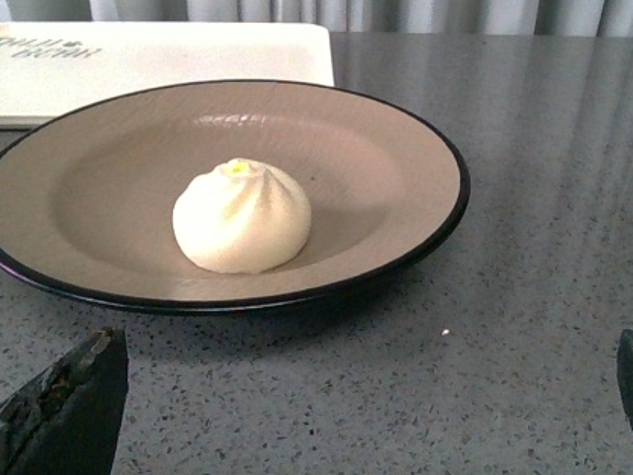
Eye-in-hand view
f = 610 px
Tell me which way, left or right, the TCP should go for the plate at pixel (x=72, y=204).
My answer: left.
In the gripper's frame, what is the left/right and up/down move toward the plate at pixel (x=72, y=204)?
Move the gripper 4.8 inches left and 2.9 inches down.
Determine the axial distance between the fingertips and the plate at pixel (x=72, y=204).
About 6.9 inches.
